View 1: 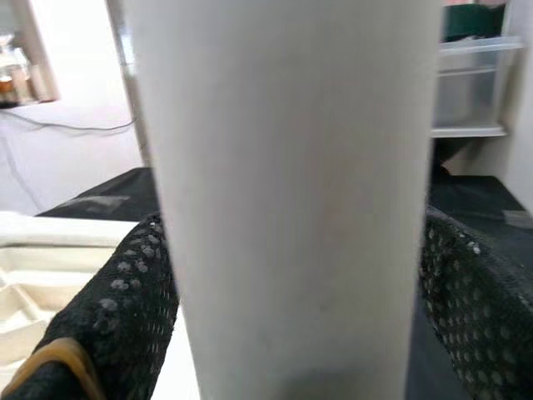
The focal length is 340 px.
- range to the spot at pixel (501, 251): 75 millimeters.
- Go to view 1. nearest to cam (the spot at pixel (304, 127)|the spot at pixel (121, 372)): The spot at pixel (304, 127).
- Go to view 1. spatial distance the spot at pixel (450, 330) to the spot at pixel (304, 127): 60 millimeters.
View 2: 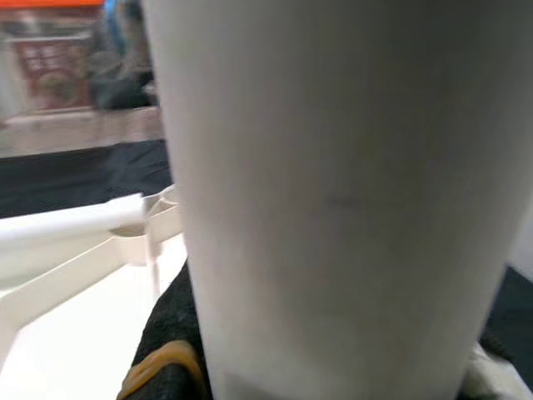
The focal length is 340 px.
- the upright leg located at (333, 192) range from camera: 46 millimeters.
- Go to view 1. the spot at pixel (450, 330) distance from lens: 70 millimeters.
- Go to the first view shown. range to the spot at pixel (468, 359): 64 millimeters.
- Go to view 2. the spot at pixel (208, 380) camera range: 68 millimeters.
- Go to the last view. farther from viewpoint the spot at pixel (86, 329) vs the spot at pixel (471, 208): The spot at pixel (86, 329).
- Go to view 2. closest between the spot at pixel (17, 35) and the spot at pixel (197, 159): The spot at pixel (197, 159).
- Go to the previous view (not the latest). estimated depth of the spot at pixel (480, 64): 509 millimeters.
